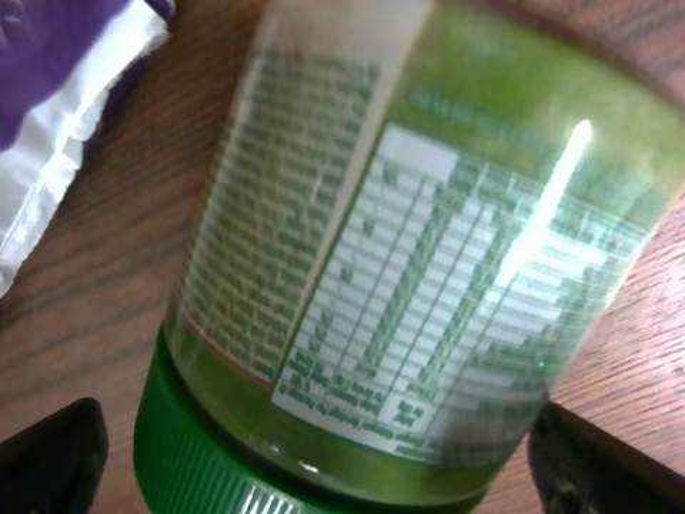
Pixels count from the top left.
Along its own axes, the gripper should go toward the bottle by 0.6 inches right and 2.4 inches up.
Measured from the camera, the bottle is 1.9 inches away.
